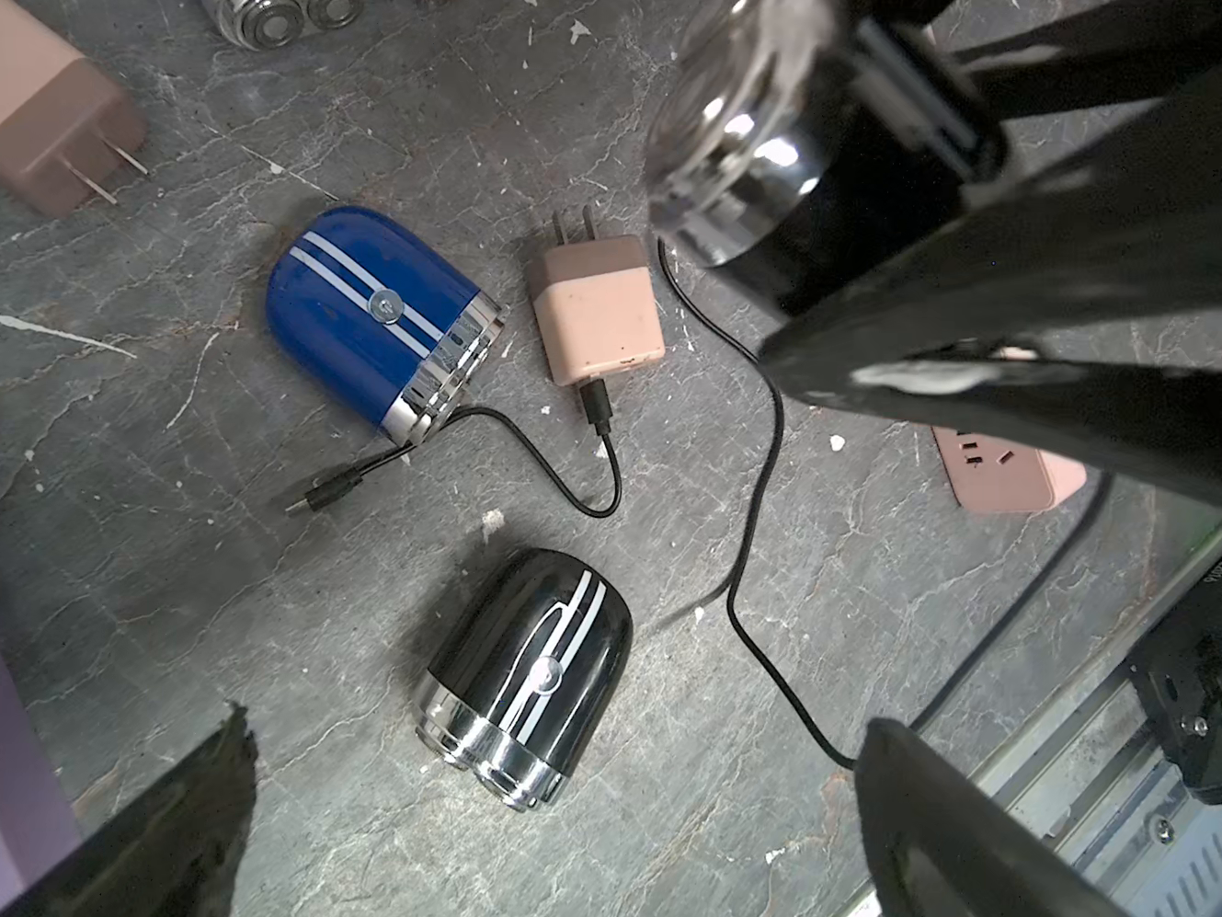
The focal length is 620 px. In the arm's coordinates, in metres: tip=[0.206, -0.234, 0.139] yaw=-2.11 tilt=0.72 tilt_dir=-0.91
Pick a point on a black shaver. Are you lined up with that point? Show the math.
Black shaver: pixel (525, 669)
Where the gripper would land if lowered vertically: (457, 660)
Offset right in the image ~ 0.020 m
Offset up in the image ~ -0.003 m
Image right, in the arm's axes = (cos(yaw), sin(yaw)) = (cos(-2.11), sin(-2.11)) = (-0.513, -0.858)
Image up, in the arm's axes = (-sin(yaw), cos(yaw)) = (0.858, -0.513)
Move = offset right * image right + offset up * image up = 0.020 * (-0.513, -0.858) + (-0.003) * (0.858, -0.513) = (-0.013, -0.016) m
Goal = tip + move = (0.206, -0.234) + (-0.013, -0.016) = (0.193, -0.250) m
Length of the move = sqrt((-0.013)**2 + (-0.016)**2) = 0.021 m
Lined up (within 0.02 m)? 0.021 >= 0.02, so no
